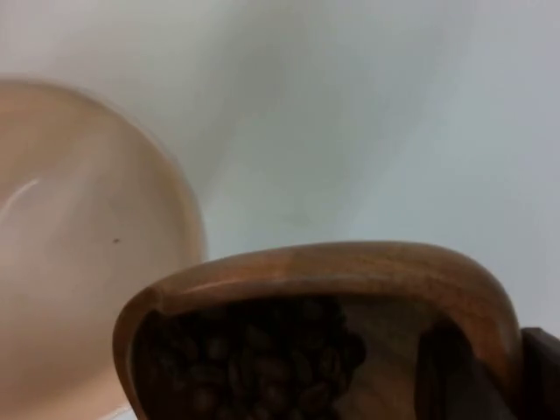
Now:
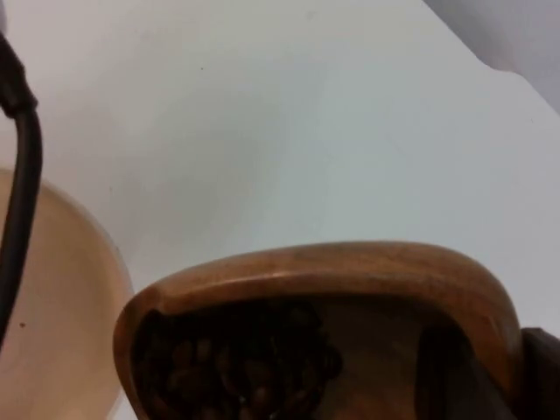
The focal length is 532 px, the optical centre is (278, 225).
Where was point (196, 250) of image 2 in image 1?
[281, 152]
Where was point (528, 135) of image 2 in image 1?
out of view
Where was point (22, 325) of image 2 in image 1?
[116, 240]
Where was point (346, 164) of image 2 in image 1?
[456, 27]
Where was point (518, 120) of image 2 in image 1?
out of view
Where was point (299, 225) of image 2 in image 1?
[398, 110]
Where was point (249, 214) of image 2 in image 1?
[338, 105]
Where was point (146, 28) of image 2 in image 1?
out of view
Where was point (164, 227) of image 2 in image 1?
[244, 130]
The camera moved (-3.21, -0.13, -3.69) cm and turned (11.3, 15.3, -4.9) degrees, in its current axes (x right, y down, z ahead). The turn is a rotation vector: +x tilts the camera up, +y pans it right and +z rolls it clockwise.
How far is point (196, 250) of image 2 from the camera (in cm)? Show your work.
In image 1: (281, 152)
Lens distortion: small
Corrected for the turn = (281, 152) rotated by (-11.3, -15.3, 4.9) degrees = (138, 252)
Disparity in x = 138 - 196 = -58 px
Pixels from centre = 138 - 278 = -140 px
Depth = (focal length · move right - pixels from centre · move ahead) / disparity = (532 · (-3.21) - (-140) · (-3.69)) / (-58) = (-1707.72 - 516.6) / (-58) = -2224.32 / (-58) = 38.4 cm
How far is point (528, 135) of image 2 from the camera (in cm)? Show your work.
In image 1: out of view, so can't triangulate
Estimated depth ≈ 56.1 cm
